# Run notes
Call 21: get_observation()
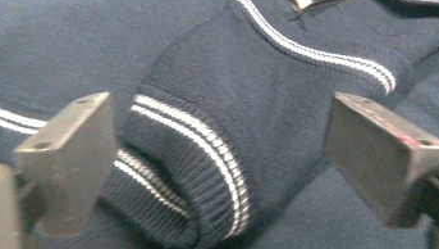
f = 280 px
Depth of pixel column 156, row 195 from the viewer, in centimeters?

12

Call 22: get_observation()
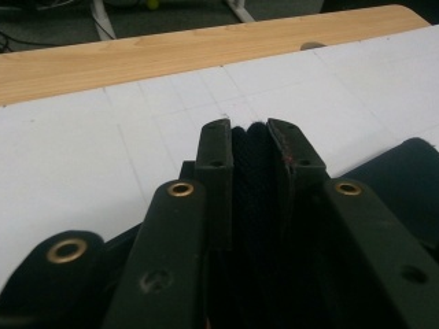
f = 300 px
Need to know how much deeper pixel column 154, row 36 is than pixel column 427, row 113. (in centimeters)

5

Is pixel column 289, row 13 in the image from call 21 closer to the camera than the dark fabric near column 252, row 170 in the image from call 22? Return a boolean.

False

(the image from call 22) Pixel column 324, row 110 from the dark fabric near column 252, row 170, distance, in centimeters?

22

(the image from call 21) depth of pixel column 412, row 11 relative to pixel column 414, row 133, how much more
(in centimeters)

16

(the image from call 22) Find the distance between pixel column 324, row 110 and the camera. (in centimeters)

30

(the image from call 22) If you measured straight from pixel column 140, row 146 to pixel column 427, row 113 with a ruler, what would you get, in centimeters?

30

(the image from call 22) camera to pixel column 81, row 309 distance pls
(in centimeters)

5

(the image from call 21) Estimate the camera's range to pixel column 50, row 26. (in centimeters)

16

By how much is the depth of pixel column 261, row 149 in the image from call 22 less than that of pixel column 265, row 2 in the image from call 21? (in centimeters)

10

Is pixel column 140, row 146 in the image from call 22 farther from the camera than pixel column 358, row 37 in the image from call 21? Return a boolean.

True

